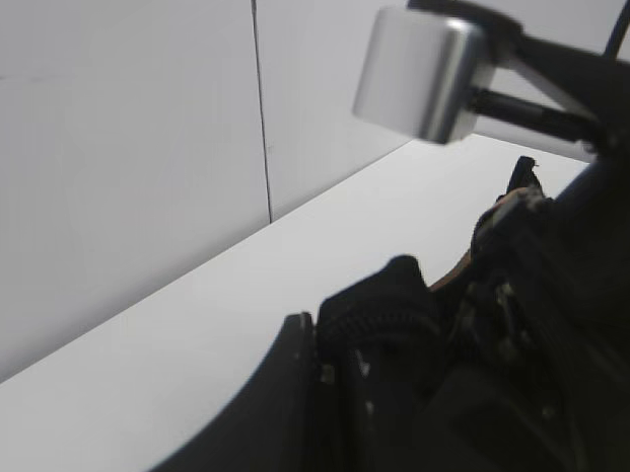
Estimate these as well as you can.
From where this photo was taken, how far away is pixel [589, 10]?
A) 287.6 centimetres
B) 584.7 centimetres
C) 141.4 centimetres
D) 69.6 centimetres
D)
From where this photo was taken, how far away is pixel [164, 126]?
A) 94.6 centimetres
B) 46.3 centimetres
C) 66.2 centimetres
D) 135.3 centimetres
B)
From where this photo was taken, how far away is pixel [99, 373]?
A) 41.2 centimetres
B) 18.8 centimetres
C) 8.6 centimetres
A)
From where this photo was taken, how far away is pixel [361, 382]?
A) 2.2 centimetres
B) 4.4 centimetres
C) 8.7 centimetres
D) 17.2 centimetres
C)
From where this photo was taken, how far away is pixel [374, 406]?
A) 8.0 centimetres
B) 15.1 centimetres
A)
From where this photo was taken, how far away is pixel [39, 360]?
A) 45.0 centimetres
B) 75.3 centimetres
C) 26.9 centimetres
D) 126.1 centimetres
A)
